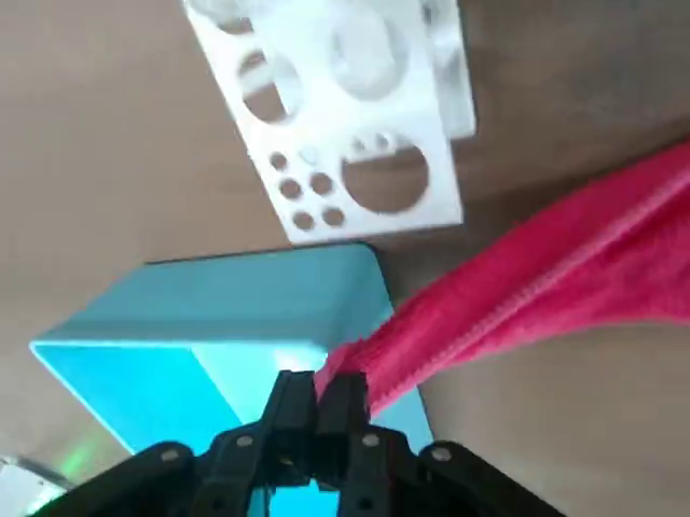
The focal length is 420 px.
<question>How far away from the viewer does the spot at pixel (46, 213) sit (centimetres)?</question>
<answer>35.9 centimetres.</answer>
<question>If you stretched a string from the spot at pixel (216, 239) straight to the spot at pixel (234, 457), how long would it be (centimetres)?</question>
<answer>24.6 centimetres.</answer>
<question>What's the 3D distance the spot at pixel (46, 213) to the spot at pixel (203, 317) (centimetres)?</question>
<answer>21.9 centimetres.</answer>
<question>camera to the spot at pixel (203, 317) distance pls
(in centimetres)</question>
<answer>25.2 centimetres.</answer>
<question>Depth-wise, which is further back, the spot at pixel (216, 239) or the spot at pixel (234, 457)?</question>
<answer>The spot at pixel (216, 239).</answer>
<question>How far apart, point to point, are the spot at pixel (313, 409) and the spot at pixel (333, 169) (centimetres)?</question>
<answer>8.0 centimetres.</answer>
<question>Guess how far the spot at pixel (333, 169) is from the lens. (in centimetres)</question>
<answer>14.7 centimetres.</answer>
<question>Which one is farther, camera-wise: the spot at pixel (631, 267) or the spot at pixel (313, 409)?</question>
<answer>The spot at pixel (631, 267).</answer>
